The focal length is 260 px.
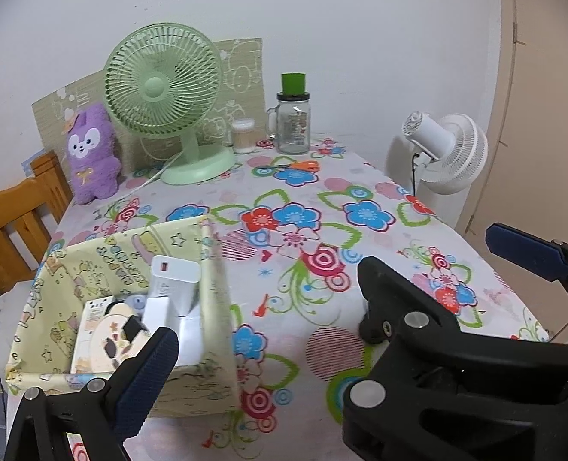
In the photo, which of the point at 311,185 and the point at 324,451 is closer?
the point at 324,451

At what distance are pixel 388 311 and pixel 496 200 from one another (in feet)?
4.421

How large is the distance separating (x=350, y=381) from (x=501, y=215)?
126.3 centimetres

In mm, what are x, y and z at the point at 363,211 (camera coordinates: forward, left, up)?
(407, -126, 32)

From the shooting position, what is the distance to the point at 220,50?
0.512 meters

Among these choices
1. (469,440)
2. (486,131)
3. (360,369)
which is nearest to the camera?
(469,440)

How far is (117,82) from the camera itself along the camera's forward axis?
32.7cm

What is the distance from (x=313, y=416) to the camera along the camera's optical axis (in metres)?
0.179

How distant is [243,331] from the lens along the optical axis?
0.250 metres

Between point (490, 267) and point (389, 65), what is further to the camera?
point (389, 65)

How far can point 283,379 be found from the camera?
209 millimetres

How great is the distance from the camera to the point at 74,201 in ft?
1.678

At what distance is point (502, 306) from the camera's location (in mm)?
246

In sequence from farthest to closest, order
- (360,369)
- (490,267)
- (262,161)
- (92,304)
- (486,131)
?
1. (486,131)
2. (262,161)
3. (490,267)
4. (92,304)
5. (360,369)

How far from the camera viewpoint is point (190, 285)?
0.229 meters

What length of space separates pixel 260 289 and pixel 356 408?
10.05 inches

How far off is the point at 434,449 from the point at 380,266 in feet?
0.231

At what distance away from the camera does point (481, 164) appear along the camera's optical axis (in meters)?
0.598

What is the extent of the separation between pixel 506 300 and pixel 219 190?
19.73 inches

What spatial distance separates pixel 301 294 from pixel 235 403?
0.472 feet

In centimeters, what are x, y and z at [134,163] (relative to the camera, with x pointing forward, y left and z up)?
(58.7, 38.1, 18.0)

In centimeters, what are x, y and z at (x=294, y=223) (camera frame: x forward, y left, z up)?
(38.7, -1.5, 1.1)

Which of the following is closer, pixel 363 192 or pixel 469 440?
pixel 469 440
